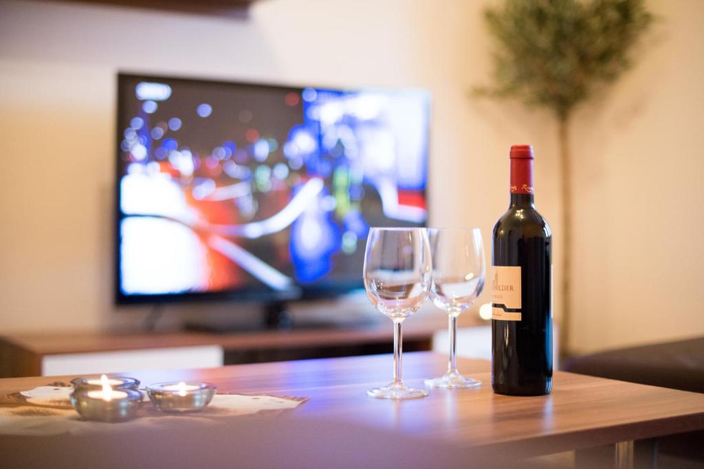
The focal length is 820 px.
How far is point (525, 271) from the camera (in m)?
1.125
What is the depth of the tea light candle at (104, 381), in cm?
96.8
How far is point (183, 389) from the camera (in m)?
0.943
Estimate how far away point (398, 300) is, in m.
1.116
